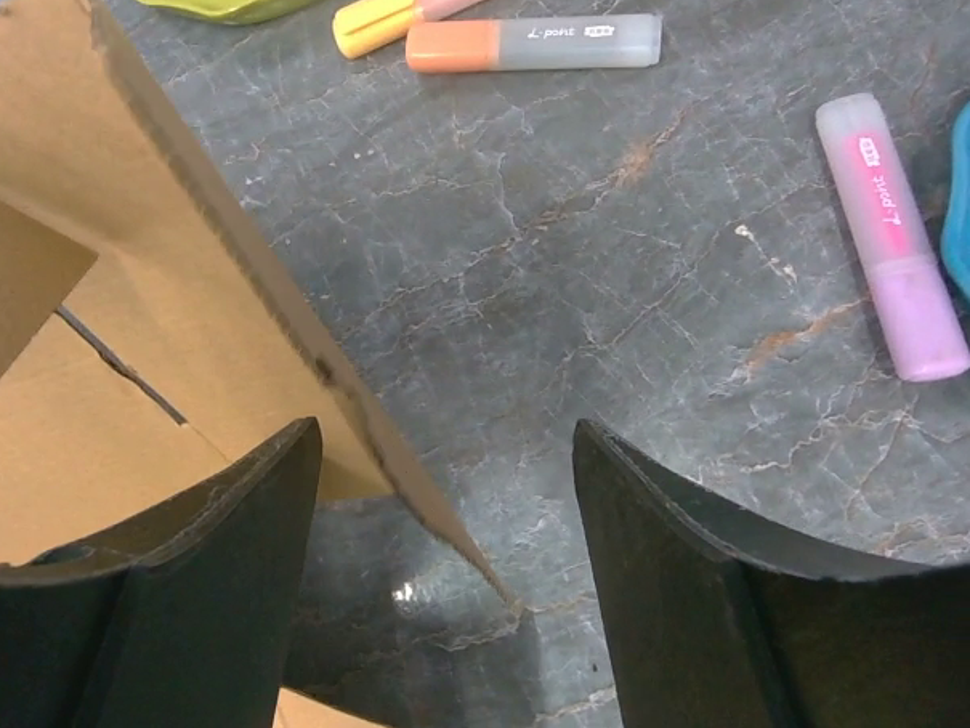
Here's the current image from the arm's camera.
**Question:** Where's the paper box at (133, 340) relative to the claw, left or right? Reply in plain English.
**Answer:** From what I can see, left.

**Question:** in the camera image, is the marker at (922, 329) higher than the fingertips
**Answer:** Yes.

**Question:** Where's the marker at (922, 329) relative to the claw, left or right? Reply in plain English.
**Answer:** From what I can see, right.

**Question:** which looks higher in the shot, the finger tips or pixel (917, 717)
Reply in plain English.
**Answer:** The finger tips are higher in the shot.

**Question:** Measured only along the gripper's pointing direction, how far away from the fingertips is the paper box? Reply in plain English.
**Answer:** Approx. 2.9 centimetres.

